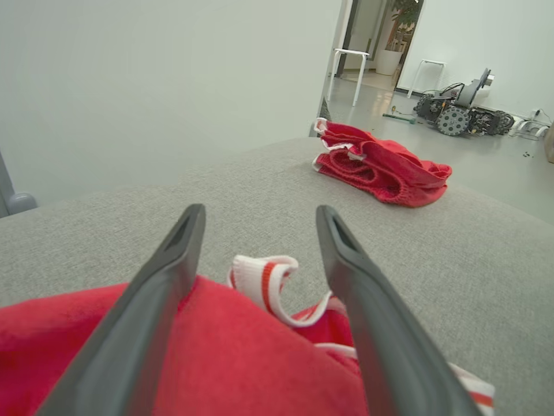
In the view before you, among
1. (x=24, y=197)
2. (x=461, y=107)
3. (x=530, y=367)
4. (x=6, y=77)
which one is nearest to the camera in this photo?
(x=530, y=367)

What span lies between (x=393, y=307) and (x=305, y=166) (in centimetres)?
34.8

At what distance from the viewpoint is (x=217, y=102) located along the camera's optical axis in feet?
2.254

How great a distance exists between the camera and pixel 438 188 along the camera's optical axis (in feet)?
1.211

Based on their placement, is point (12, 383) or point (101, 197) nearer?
point (12, 383)

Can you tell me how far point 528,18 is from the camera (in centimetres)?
258.9

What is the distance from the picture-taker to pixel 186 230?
8.9cm

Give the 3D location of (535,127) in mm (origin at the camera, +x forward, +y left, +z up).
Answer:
(2695, -2386, 740)

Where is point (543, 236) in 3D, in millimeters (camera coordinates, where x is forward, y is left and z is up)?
(350, -315, -34)

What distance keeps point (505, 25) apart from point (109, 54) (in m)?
3.680

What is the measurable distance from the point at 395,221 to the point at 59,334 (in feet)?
0.977

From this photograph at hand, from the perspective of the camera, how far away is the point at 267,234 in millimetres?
249

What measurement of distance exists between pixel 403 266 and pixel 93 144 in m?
0.553

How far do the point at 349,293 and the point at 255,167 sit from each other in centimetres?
31.7

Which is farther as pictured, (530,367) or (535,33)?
(535,33)

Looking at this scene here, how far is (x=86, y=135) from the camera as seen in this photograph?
48.7 cm

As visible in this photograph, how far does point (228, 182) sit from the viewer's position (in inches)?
12.89

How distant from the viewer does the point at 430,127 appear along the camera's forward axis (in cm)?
270.5

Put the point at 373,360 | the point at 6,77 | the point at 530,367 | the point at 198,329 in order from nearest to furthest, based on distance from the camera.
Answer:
the point at 373,360 < the point at 198,329 < the point at 530,367 < the point at 6,77

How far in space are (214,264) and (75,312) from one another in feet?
0.395

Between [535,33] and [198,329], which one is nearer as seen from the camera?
[198,329]

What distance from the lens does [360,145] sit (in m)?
0.335

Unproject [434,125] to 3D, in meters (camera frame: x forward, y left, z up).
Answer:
(2.653, -1.430, 0.755)
